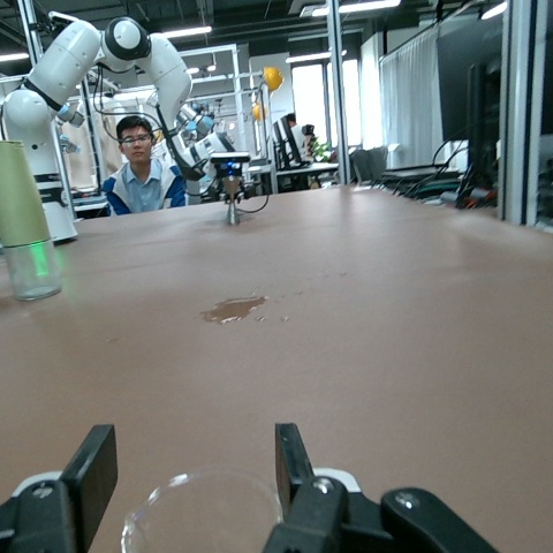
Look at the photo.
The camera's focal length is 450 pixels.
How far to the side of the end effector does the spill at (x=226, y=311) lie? 16mm to the right
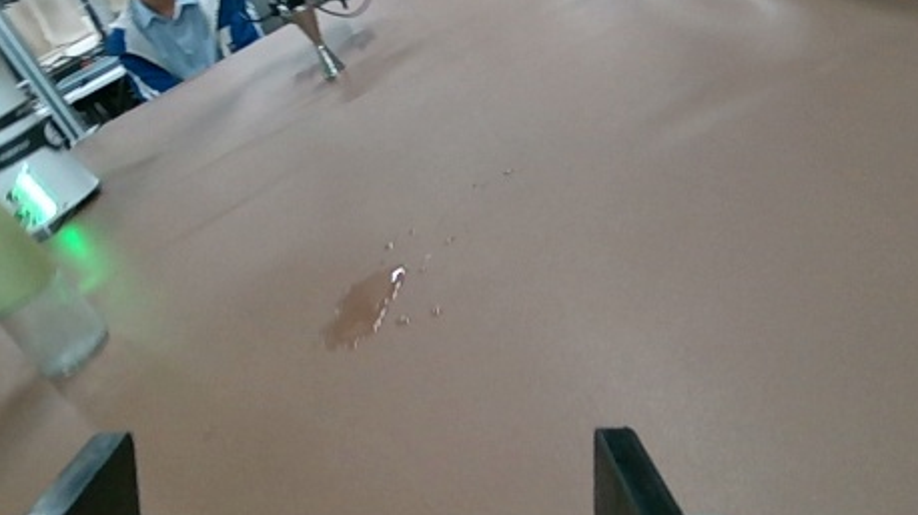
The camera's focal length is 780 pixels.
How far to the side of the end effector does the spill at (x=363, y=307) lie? 28mm to the left
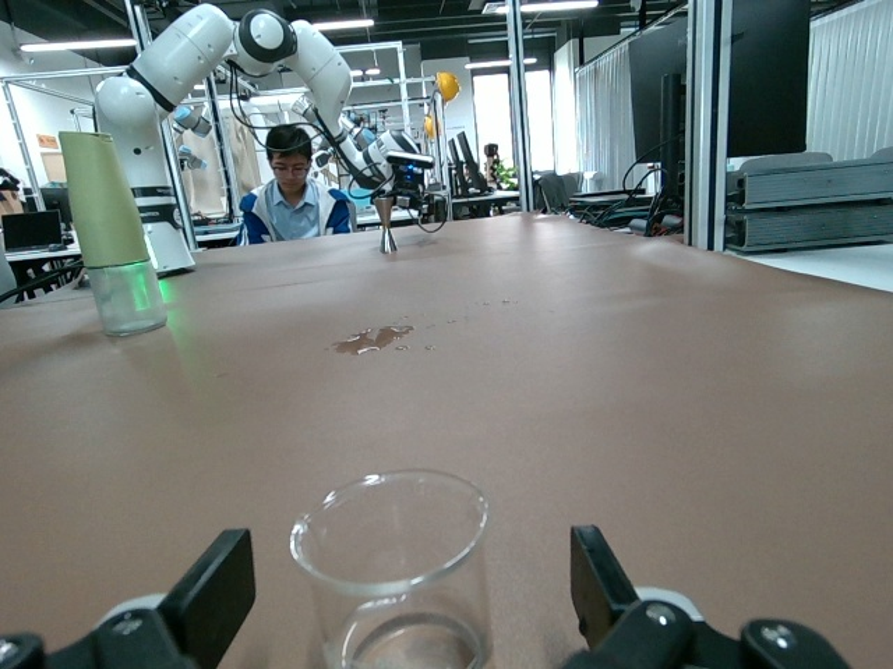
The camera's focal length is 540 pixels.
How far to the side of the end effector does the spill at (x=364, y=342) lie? 67mm to the left
